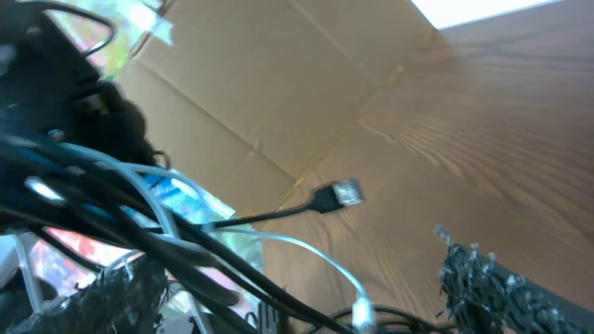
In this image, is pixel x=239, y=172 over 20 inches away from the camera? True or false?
True.
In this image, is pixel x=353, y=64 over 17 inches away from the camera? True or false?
True.
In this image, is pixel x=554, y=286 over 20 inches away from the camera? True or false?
False.
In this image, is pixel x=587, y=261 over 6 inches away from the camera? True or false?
True.
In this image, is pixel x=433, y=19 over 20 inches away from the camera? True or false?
True.
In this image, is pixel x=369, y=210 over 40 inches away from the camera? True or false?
False.
